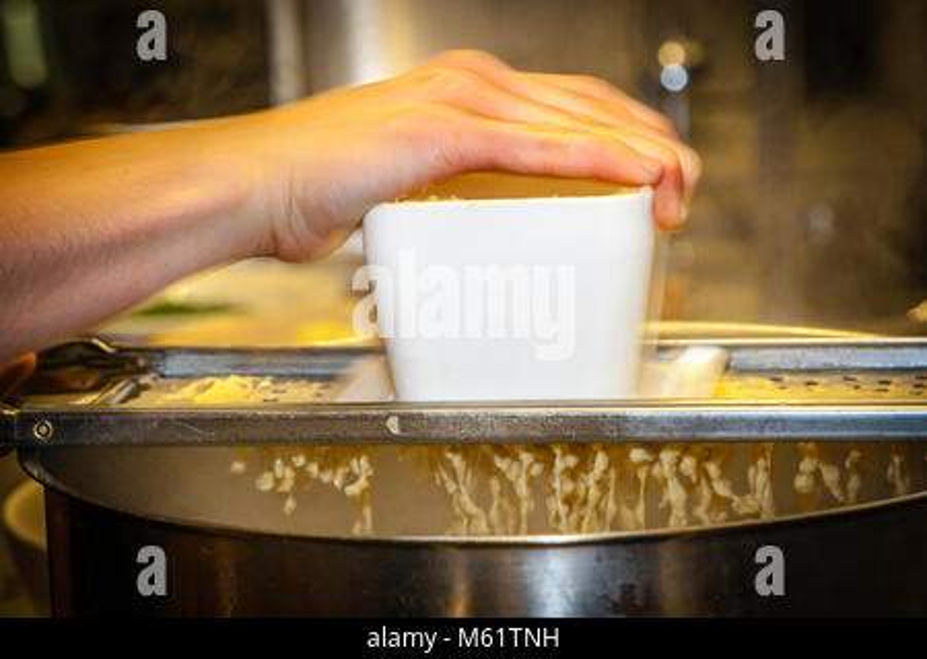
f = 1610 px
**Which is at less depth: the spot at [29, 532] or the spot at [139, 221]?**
the spot at [139, 221]

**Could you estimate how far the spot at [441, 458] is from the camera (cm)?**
61.7 cm

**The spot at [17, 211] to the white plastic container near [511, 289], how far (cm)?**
16.7 cm

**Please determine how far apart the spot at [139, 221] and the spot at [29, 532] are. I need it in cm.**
29.2 cm

